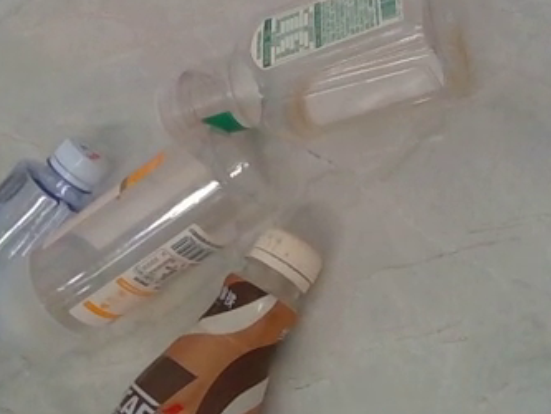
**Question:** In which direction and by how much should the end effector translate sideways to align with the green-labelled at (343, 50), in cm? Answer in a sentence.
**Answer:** Seen from the wrist camera, the green-labelled at (343, 50) is offset from the fingertips by 3.1 cm to the right.

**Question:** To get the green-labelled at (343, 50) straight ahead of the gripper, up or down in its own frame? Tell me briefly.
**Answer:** It's down in the gripper's frame.

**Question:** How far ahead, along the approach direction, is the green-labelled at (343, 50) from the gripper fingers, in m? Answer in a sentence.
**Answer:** The fingertips would draw even with the green-labelled at (343, 50) after a forward move of 0.208 m.

